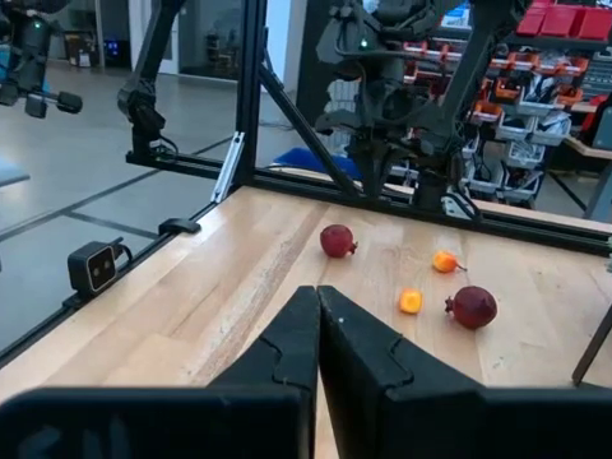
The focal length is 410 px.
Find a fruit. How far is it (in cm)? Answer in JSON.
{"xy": [473, 307], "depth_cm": 46.6}
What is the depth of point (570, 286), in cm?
58.8
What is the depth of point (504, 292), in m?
0.558
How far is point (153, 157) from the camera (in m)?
0.918
